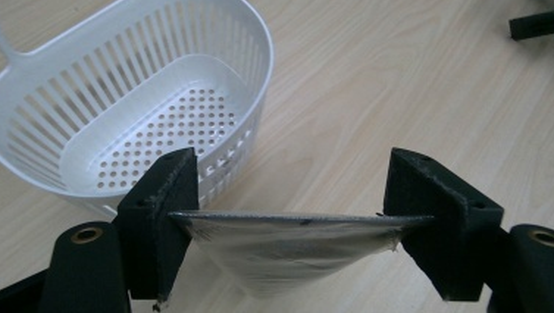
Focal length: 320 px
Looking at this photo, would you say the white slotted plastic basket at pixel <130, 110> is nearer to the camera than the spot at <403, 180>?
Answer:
no
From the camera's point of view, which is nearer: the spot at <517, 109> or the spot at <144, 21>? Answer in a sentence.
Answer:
The spot at <144, 21> sits closer.
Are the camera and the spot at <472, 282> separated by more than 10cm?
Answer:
no
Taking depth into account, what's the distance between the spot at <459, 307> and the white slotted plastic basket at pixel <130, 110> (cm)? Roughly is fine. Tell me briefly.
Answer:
29cm
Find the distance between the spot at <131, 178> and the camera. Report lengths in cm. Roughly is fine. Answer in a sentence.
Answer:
It's 24cm away.
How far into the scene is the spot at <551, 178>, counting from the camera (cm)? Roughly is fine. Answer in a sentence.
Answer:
I'd say 29cm.
